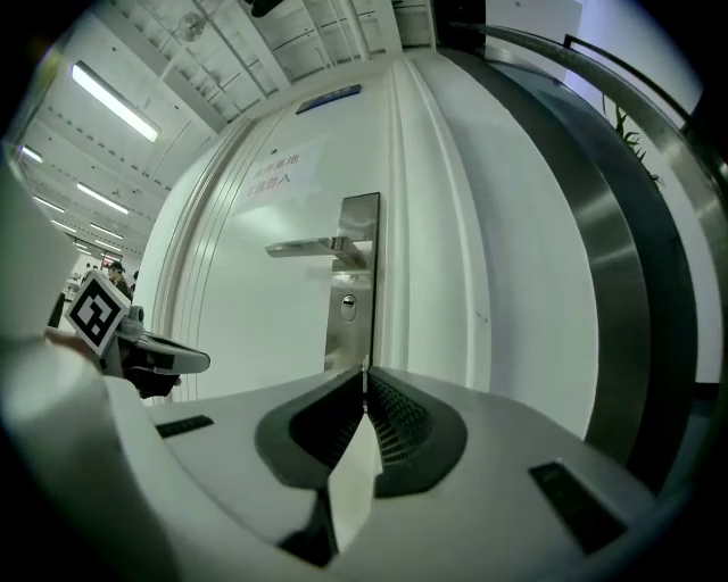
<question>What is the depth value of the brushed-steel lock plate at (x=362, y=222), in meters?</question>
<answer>Its depth is about 0.284 meters.</answer>
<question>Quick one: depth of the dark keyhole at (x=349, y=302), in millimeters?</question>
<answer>251 millimeters or so.</answer>
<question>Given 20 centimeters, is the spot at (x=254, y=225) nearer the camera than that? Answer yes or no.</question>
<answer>No.</answer>
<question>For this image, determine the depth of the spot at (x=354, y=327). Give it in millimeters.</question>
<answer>240 millimeters.</answer>
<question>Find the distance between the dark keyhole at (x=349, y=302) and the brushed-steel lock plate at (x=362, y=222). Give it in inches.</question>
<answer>Around 5.5 inches.</answer>
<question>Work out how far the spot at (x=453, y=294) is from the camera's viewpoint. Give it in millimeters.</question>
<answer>Somewhere near 177 millimeters.</answer>
